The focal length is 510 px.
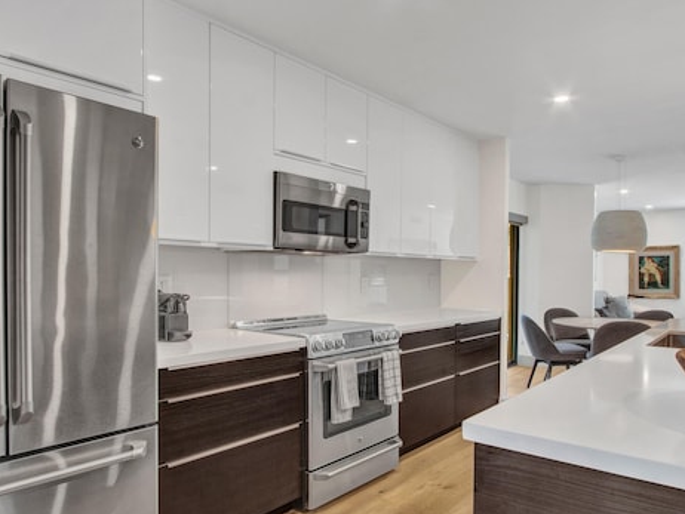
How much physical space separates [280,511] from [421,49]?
97.4 inches

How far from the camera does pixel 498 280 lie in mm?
4336

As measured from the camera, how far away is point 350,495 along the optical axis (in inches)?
106

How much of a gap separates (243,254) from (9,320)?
1.54 metres

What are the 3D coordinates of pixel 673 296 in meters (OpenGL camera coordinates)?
(5.97, -0.72, -8.72)

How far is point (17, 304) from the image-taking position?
154 cm

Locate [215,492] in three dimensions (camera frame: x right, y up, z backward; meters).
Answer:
(-0.52, -0.97, -2.12)

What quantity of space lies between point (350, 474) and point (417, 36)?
2289mm

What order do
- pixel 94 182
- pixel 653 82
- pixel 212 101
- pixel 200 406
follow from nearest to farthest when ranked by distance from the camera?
pixel 94 182
pixel 200 406
pixel 212 101
pixel 653 82

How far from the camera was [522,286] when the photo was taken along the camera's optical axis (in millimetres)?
6605

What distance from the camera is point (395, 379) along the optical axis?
2.87m

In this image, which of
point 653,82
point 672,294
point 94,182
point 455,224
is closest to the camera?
point 94,182

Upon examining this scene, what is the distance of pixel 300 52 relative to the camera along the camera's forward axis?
2884 millimetres

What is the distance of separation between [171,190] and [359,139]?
4.53 feet

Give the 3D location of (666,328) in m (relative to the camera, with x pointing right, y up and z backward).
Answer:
(1.92, -0.42, -2.86)

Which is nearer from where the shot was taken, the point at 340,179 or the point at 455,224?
the point at 340,179

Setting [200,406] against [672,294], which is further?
[672,294]

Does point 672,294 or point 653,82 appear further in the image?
point 672,294

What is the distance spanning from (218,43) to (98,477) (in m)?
1.95

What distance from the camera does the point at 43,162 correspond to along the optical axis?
5.32 ft

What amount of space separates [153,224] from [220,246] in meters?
0.68

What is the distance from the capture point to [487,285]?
4.40 m

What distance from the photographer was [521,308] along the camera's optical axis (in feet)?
21.5
